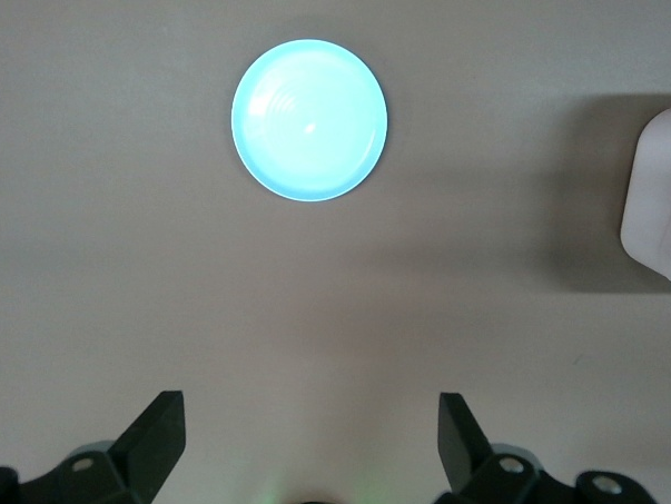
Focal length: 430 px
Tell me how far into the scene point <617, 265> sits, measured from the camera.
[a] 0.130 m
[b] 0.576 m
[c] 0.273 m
[b]
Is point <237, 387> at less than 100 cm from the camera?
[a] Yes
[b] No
[a]
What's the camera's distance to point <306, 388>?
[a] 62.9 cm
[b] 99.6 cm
[a]
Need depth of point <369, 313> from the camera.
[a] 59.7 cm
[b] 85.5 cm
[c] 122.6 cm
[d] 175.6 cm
[a]
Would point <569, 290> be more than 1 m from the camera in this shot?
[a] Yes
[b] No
[b]
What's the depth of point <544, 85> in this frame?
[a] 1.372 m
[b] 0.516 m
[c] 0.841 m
[b]
